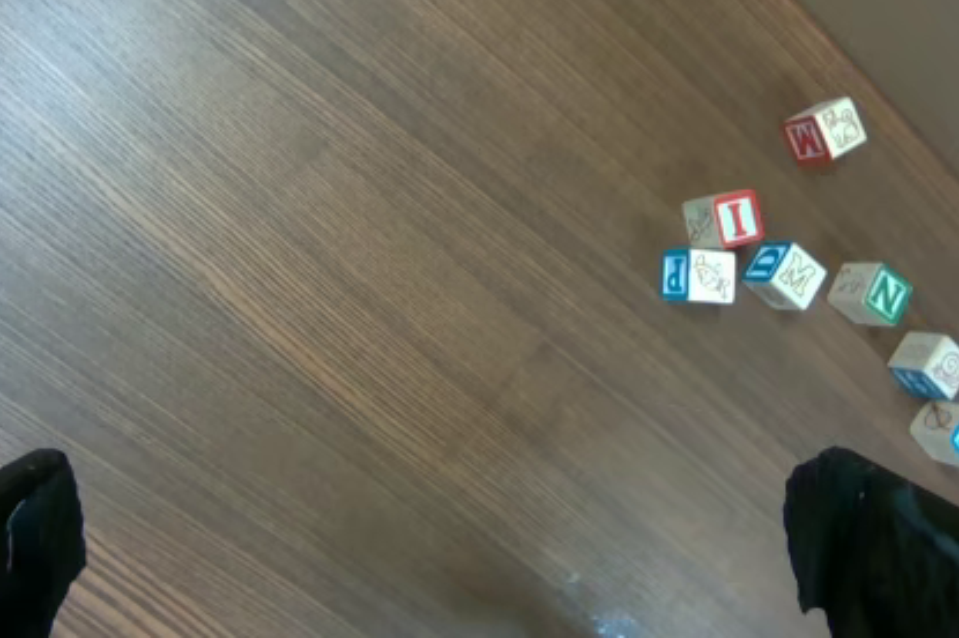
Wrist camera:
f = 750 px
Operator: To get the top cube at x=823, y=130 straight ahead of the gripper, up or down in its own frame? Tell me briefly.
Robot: It's down.
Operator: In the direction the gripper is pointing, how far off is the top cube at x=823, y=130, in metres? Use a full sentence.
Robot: Counting only the direction the gripper points, the top cube at x=823, y=130 is ahead of the jaw tips by 0.368m.
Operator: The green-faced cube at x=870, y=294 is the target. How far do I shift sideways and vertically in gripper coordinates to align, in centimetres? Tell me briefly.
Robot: Move the gripper 25.9cm right and 17.0cm down.
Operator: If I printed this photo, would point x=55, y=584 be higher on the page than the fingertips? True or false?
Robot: False.
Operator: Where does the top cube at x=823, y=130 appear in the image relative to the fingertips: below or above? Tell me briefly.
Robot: In the image, the top cube at x=823, y=130 is above the fingertips.
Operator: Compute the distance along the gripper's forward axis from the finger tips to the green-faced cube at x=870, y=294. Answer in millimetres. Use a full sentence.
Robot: The axial distance from the jaws to the green-faced cube at x=870, y=294 is 324mm.
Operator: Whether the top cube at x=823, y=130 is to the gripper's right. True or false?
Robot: True.
